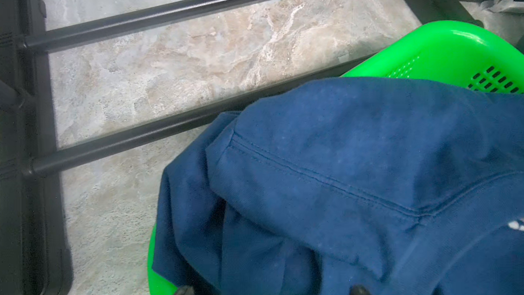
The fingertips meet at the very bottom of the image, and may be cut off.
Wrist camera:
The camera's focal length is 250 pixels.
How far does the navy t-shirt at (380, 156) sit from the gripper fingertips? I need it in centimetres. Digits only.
10.7

